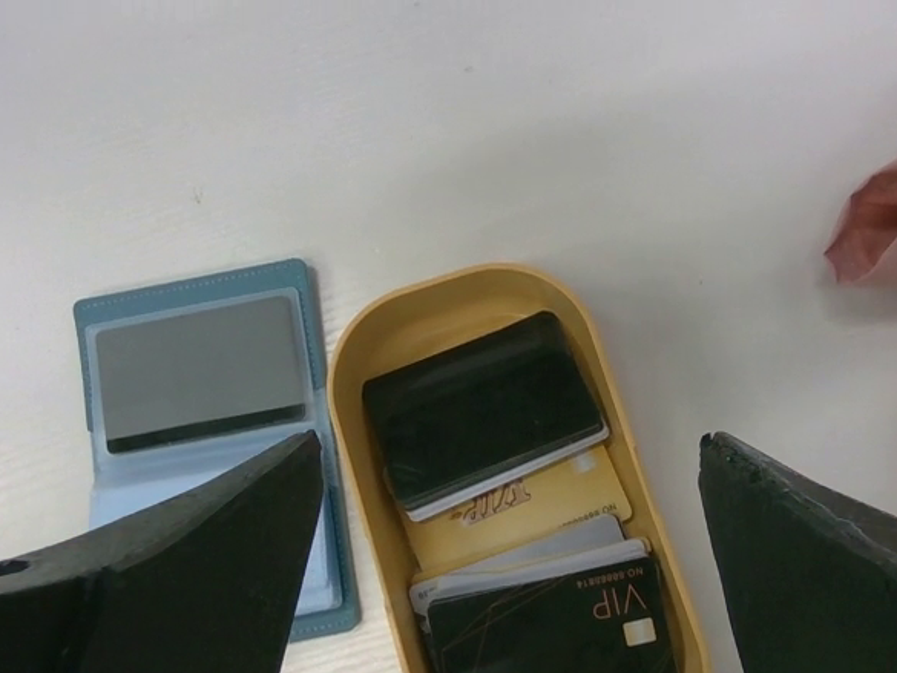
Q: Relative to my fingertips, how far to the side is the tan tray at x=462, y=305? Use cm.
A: Left 2 centimeters.
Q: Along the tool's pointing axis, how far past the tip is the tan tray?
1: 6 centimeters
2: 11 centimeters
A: 2
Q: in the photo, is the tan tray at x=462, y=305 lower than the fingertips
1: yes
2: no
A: 2
